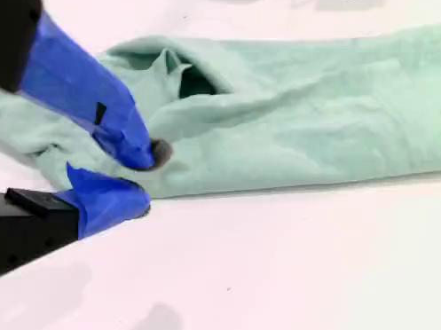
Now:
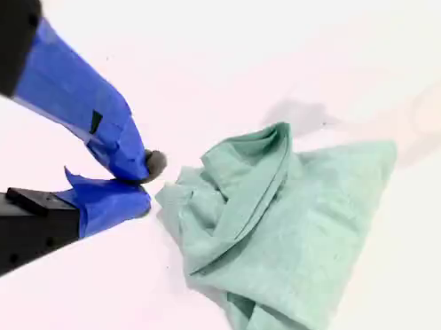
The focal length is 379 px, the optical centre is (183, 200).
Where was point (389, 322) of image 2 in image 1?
[221, 244]
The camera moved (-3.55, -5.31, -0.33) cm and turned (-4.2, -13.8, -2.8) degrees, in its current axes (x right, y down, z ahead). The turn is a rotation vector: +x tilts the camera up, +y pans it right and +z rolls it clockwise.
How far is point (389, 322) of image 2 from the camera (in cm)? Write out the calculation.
Match in image 1: (221, 244)
Lens distortion: too large to triangulate
Depth by eye ≈ 19.3 cm
